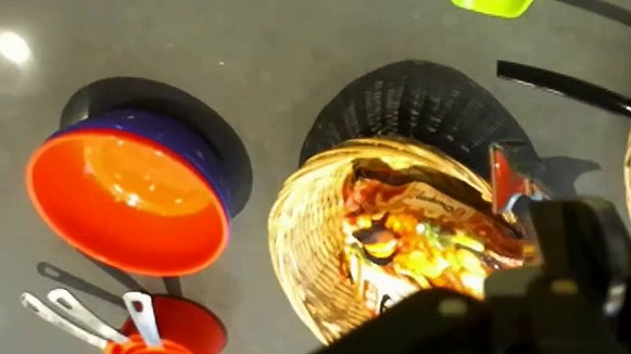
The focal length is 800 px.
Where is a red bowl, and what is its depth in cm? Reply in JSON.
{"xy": [125, 202], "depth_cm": 59.5}
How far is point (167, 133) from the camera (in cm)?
53.2
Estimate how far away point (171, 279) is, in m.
0.67
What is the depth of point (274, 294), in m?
0.67
